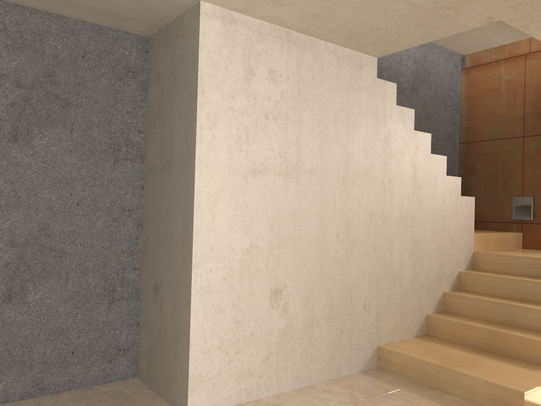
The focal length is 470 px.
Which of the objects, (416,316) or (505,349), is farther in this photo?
(416,316)

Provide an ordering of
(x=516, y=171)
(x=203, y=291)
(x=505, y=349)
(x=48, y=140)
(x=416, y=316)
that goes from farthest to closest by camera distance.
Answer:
1. (x=516, y=171)
2. (x=416, y=316)
3. (x=505, y=349)
4. (x=48, y=140)
5. (x=203, y=291)

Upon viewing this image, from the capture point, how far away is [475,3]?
2.75 meters

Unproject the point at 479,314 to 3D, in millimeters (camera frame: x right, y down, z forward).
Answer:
(1812, 964, 4062)

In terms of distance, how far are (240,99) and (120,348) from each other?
1.95m

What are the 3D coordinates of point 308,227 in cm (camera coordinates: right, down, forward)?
(27, 18, 334)

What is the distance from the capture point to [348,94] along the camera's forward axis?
11.8 ft

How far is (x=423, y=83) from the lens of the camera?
17.9 feet

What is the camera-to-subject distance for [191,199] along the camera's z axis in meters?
2.83

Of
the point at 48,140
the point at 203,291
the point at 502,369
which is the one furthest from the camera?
the point at 502,369

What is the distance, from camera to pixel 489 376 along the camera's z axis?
3.14 meters

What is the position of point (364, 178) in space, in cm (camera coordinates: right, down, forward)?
(74, -19, 369)

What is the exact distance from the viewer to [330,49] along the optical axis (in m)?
3.47

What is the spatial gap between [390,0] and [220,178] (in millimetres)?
1454

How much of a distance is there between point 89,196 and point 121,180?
0.83ft

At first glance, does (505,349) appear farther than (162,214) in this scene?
Yes

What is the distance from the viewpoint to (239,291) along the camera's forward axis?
3.00 meters

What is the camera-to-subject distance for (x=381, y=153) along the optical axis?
150 inches

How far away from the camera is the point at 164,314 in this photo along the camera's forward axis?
3.09m

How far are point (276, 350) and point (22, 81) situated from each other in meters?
2.40

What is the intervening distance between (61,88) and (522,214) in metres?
4.81

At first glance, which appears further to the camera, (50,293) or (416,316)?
(416,316)

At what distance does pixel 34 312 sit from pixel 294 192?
6.14 ft
